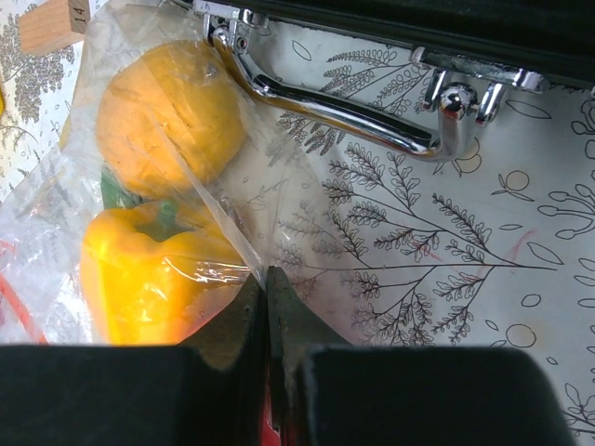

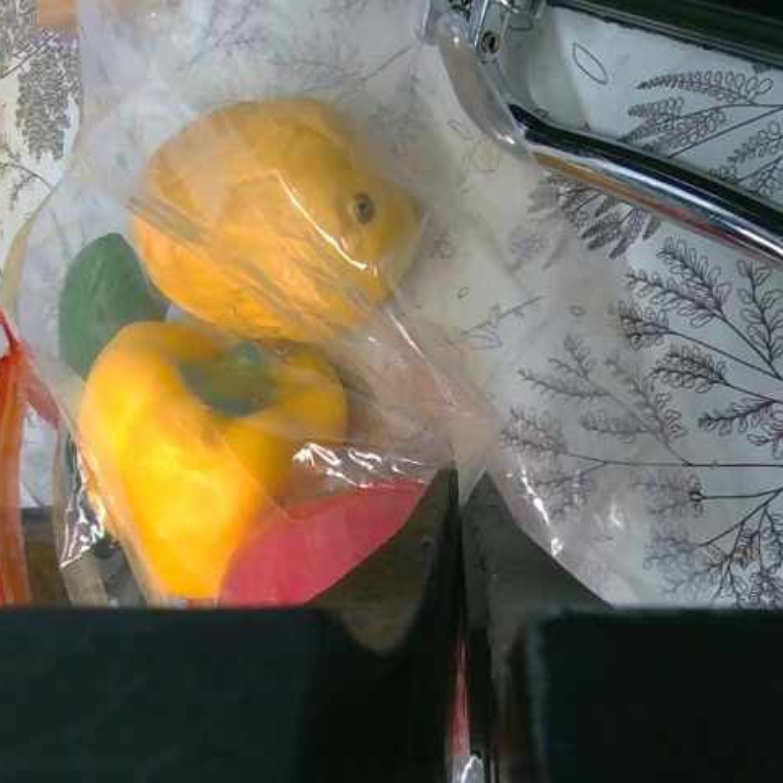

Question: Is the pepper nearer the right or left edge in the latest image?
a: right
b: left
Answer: b

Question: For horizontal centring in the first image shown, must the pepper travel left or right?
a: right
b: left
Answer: a

